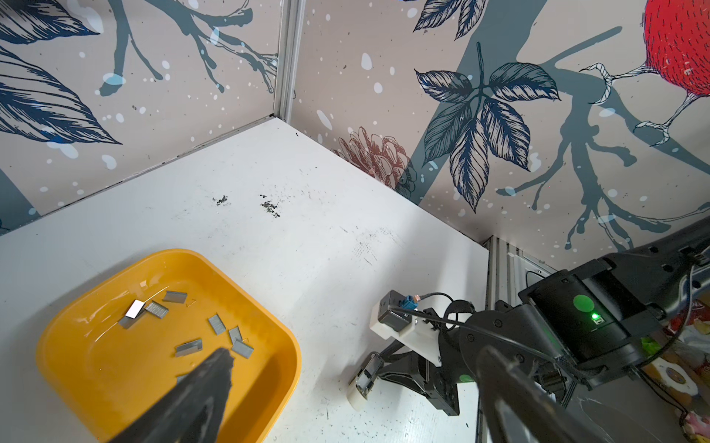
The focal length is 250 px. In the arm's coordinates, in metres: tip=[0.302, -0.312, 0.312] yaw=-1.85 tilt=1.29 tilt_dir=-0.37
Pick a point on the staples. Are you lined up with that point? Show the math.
Staples: at (217, 324)
Going straight down, the gripper lands: below the image
Gap right in the image ≈ -0.112 m
Gap up in the image ≈ 0.125 m
Image right, in the arm's axes = (cos(yaw), sin(yaw)) = (cos(-1.85), sin(-1.85)) = (-0.276, -0.961)
Image up, in the arm's axes = (-sin(yaw), cos(yaw)) = (0.961, -0.276)
Move = gap right · image right + gap up · image up = -0.112 · (-0.276, -0.961) + 0.125 · (0.961, -0.276) = (0.151, 0.073) m
Goal = tip + move = (0.302, -0.312) + (0.151, 0.073) = (0.453, -0.239) m
Length of the move = √(0.151² + 0.073²) = 0.168 m
Lined up (within 0.02 m)? 0.168 ≥ 0.02, so no
